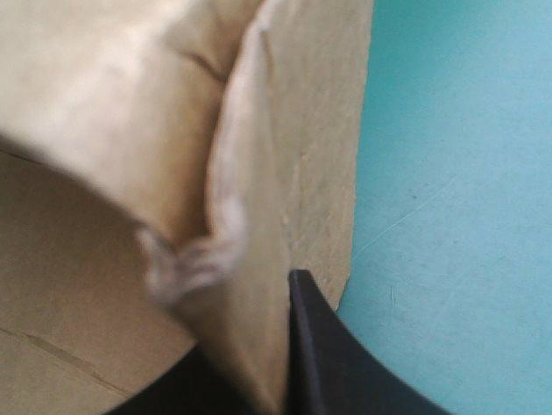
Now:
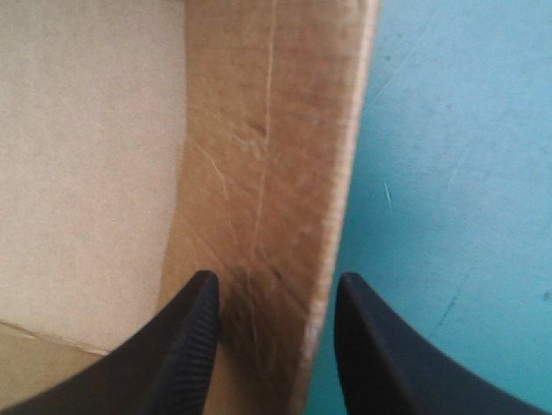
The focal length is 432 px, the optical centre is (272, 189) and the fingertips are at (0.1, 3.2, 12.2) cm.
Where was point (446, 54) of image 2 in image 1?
[459, 206]
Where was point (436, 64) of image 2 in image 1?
[450, 210]
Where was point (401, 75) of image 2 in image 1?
[422, 211]
